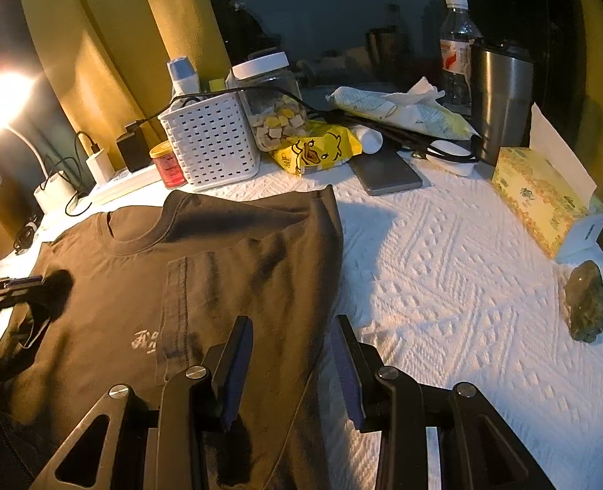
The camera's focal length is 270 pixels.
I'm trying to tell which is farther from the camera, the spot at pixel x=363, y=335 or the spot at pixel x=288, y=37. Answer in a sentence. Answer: Of the two, the spot at pixel x=363, y=335 and the spot at pixel x=288, y=37, the farther is the spot at pixel x=288, y=37.
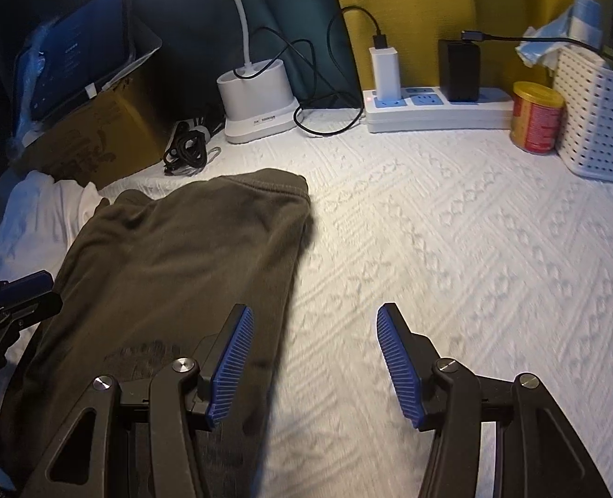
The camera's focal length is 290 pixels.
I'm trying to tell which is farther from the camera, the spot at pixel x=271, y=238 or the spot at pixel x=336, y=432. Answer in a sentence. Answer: Of the two, the spot at pixel x=271, y=238 and the spot at pixel x=336, y=432, the farther is the spot at pixel x=271, y=238.
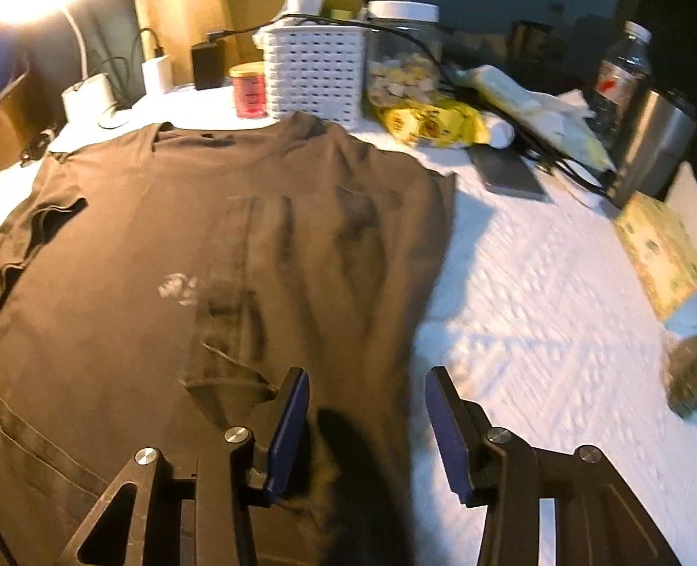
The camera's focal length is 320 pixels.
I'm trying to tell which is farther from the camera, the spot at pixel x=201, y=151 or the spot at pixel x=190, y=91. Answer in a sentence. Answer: Of the two, the spot at pixel x=201, y=151 and the spot at pixel x=190, y=91, the farther is the spot at pixel x=190, y=91.
